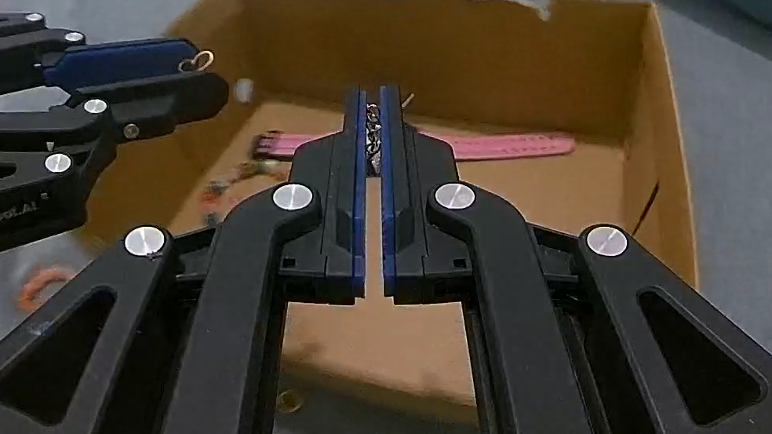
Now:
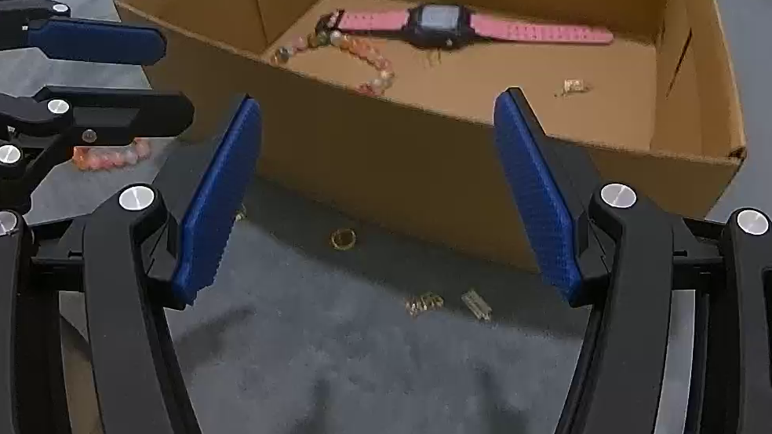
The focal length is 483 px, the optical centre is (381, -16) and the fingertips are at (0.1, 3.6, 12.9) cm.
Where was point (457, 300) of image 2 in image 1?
out of view
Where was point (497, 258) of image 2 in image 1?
[443, 418]
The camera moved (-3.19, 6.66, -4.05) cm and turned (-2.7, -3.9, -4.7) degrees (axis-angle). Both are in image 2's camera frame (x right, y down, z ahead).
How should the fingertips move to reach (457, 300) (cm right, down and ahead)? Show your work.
Match in image 1: out of view, so can't triangulate
Estimated depth: about 19.0 cm
Right of the camera: about 3.6 cm
Down from the camera: about 14.9 cm
From the fingertips = (right, down, depth) - fingertips = (3.6, 14.9, 19.0) - (0.1, 3.6, 12.9) = (3.5, 11.3, 6.1) cm
Between the fingers? no
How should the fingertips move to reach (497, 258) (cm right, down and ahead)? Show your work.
Match in image 1: (443, 418)
Lens distortion: too large to triangulate
Estimated depth: about 20.0 cm
Right of the camera: about 5.6 cm
Down from the camera: about 13.2 cm
From the fingertips = (right, down, depth) - fingertips = (5.6, 13.2, 20.0) - (0.1, 3.6, 12.9) = (5.5, 9.6, 7.1) cm
Between the fingers? no
